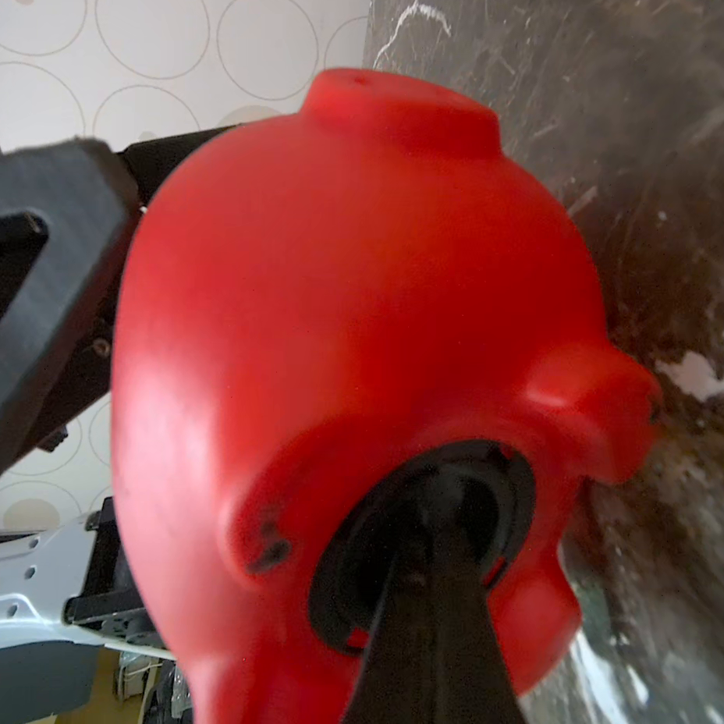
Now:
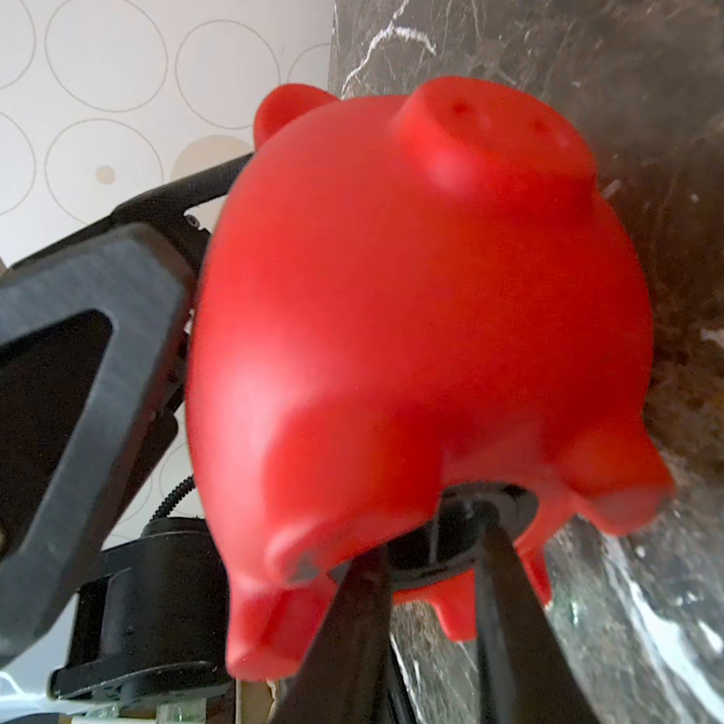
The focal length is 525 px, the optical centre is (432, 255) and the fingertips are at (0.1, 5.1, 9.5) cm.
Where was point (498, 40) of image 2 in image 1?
[503, 25]
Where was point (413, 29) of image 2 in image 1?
[433, 7]
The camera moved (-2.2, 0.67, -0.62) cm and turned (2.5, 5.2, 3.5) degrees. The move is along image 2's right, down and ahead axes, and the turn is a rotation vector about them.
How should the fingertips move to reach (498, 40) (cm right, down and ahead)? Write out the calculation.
Same point in image 1: (503, 25)
Lens distortion: small
Without the rotation = (503, 25) rotated by (-2.5, -5.2, -3.5) degrees = (441, 51)
Disparity in x = 441 − 498 = -57 px
Pixels from centre = 441 − 432 = 9 px
Depth = (focal length × move right − pixels from centre × move ahead) ÷ disparity = (525 × (-2.2) − 9 × (-0.62)) ÷ (-57) = (-1155 − (-5.58)) ÷ (-57) = -1149.42 ÷ (-57) = 20.2 cm
Right of the camera ≈ 2.6 cm
Down from the camera ≈ -7.7 cm
From the fingertips = (right, down, depth) − fingertips = (2.6, -7.7, 20.2) − (0.1, 5.1, 9.5) = (2.5, -12.8, 10.7) cm
If I closed now, would that point be between the fingertips? no
